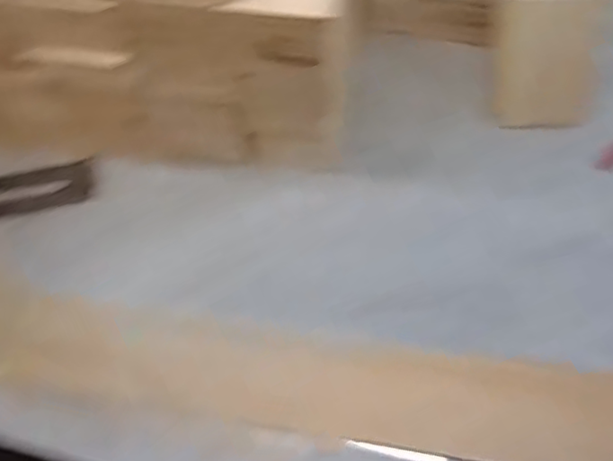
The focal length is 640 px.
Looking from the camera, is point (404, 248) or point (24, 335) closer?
point (24, 335)

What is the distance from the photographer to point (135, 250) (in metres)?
0.597

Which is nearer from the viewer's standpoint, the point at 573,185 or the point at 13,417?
the point at 13,417

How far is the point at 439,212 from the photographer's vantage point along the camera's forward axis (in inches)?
24.01

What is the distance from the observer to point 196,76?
0.473m

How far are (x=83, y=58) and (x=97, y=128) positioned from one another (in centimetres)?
12.2

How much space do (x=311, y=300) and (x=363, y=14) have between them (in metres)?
0.294

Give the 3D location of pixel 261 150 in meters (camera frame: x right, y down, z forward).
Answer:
(-0.042, -0.076, 0.586)

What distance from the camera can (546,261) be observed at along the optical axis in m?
0.575

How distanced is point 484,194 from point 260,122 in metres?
0.221

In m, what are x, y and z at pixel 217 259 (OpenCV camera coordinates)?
(-0.086, 0.025, 0.624)

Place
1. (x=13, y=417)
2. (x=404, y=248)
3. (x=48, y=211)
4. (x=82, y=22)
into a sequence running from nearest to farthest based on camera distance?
(x=82, y=22), (x=13, y=417), (x=48, y=211), (x=404, y=248)

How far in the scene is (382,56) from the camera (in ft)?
1.930

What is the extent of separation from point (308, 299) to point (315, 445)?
0.165 meters

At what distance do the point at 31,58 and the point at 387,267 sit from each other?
14.37 inches

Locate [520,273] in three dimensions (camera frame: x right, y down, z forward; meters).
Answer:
(0.193, 0.035, 0.585)

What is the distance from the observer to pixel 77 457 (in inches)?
19.88

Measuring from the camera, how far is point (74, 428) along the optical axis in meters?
0.512

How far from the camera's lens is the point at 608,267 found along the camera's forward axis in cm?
55.6

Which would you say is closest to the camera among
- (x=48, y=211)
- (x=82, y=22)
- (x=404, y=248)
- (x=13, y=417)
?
(x=82, y=22)

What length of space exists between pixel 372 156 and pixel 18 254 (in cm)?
32.7

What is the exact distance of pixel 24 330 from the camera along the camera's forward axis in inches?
20.75

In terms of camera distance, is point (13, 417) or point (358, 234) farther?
point (358, 234)
